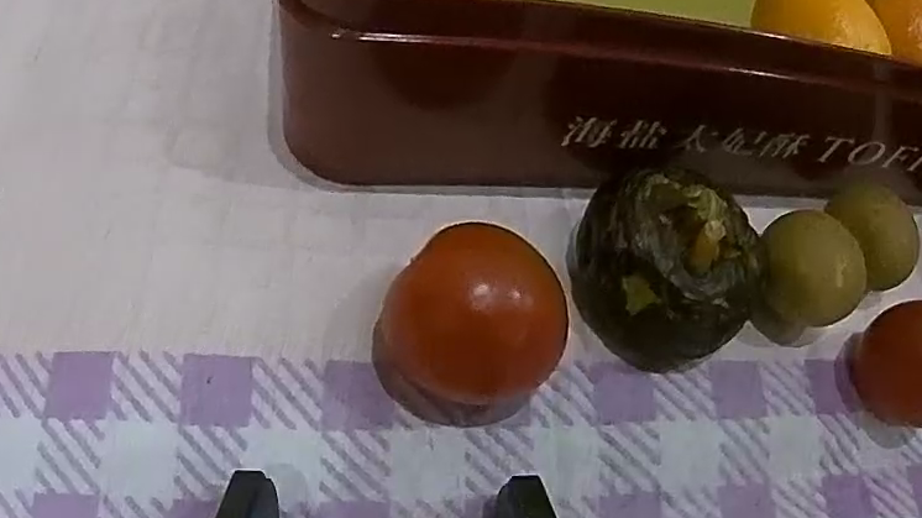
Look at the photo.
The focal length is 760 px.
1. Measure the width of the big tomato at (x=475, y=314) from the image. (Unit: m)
0.030 metres
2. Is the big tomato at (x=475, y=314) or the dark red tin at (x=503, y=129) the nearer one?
the big tomato
